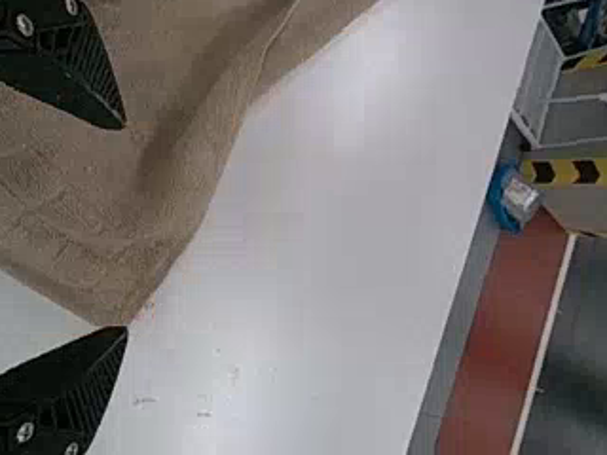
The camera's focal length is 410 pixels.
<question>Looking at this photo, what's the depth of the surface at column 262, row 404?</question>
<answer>0.335 m.</answer>
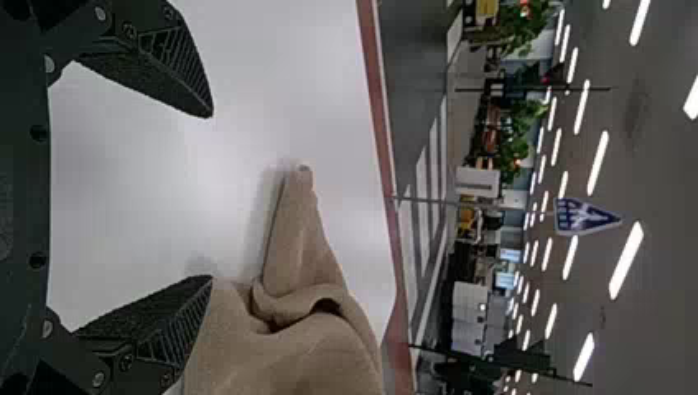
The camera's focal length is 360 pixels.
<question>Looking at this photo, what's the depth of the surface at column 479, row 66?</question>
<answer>9.300 m.</answer>
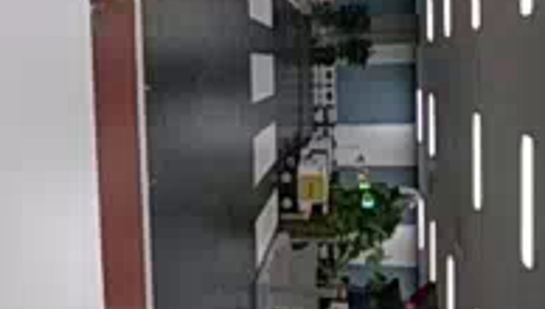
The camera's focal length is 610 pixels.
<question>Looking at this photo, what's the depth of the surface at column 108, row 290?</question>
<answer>2.690 m.</answer>
